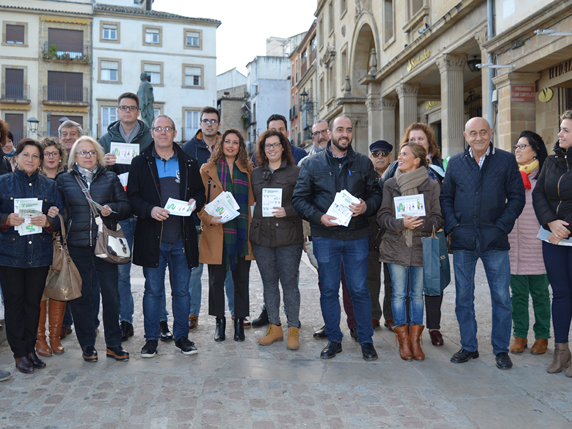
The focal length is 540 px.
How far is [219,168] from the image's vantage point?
535 centimetres

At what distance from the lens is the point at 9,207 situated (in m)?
4.41

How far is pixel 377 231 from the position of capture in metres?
5.45

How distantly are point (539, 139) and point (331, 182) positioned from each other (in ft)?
6.50

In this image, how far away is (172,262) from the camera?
5.00m

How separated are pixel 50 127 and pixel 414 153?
1517 inches

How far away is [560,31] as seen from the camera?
10.5m

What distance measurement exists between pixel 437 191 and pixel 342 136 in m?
1.01

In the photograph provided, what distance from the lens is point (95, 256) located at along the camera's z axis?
15.6ft

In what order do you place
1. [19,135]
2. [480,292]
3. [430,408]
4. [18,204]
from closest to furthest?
[430,408]
[18,204]
[480,292]
[19,135]

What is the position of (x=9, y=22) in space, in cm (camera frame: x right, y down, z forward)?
(-1968, -1362, 3788)

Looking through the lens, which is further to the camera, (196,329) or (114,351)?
(196,329)

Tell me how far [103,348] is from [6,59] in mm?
39396

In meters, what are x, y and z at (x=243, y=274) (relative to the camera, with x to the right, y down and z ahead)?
(-0.43, 0.60, 5.37)

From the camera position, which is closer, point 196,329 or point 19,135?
point 196,329

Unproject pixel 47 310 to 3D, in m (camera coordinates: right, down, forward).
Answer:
(-2.27, 0.91, 5.11)

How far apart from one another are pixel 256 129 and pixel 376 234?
5002cm

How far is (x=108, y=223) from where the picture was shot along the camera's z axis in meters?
4.75

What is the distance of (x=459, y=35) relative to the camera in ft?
47.4

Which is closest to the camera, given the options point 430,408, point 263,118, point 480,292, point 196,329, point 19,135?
point 430,408

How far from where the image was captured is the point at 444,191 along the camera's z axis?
478cm

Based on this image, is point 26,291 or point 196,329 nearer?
point 26,291

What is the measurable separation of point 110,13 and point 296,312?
40225 millimetres
